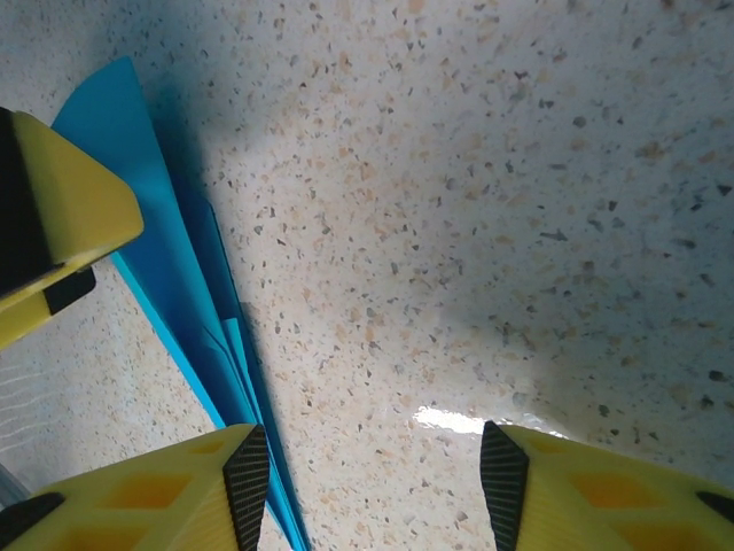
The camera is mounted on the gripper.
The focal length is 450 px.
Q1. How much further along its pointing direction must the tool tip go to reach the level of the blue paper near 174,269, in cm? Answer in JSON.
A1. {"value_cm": 7.6}

